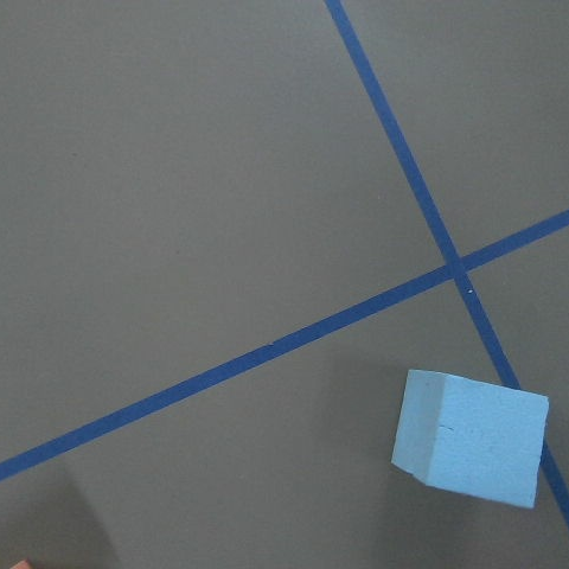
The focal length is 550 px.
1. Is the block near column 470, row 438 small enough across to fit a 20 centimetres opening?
Yes.
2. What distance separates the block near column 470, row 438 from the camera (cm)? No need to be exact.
29
